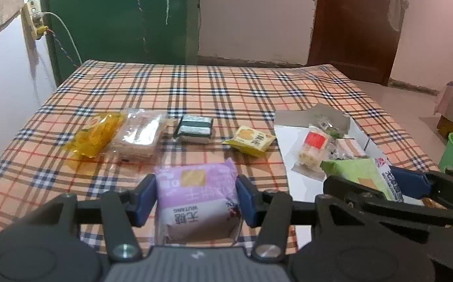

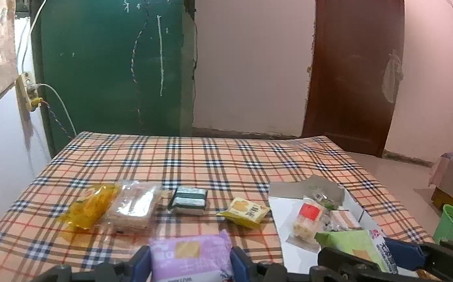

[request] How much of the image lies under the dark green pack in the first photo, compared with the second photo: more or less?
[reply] More
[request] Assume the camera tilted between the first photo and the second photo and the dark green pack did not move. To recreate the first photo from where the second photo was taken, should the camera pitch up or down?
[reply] Down
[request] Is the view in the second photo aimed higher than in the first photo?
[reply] Yes
